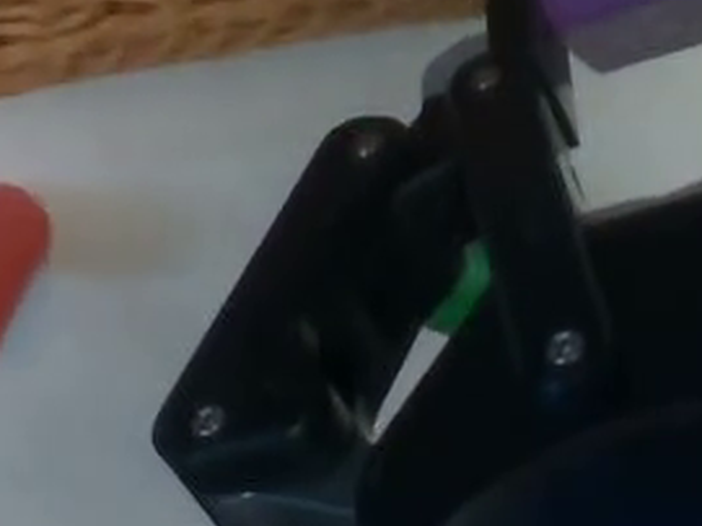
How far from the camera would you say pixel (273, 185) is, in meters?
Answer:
0.450 m.
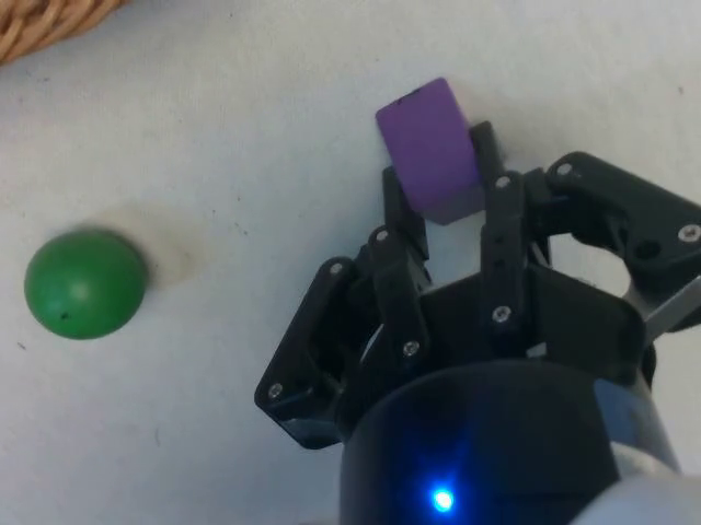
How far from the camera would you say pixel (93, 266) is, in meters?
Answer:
0.250 m.
